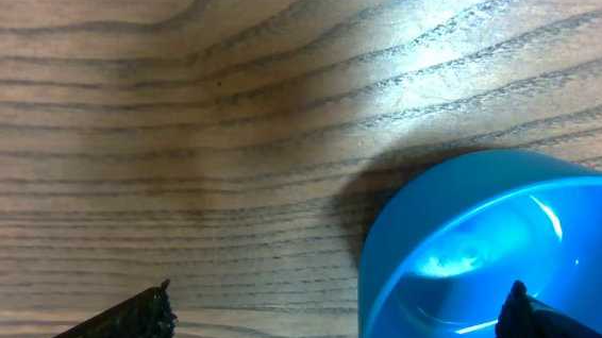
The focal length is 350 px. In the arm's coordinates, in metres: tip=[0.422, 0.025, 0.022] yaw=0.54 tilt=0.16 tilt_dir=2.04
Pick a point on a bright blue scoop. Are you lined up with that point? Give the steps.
Bright blue scoop: pixel (508, 216)
Going straight down, the gripper lands at: (338, 259)
Error right in the picture: about 0.056 m
Error up in the picture: about 0.018 m
Picture right, in the arm's axes = (cos(yaw), sin(yaw)) = (cos(0.54), sin(0.54)) = (0.858, 0.514)
Picture up, in the arm's axes = (-sin(yaw), cos(yaw)) = (-0.514, 0.858)
Move = error right * picture right + error up * picture up = 0.056 * (0.858, 0.514) + 0.018 * (-0.514, 0.858) = (0.039, 0.044) m
Target = tip + move = (0.422, 0.025) + (0.039, 0.044) = (0.461, 0.069) m
Distance to move = sqrt(0.039^2 + 0.044^2) = 0.059 m
Lined up (within 0.02 m)? 0.059 >= 0.02, so no
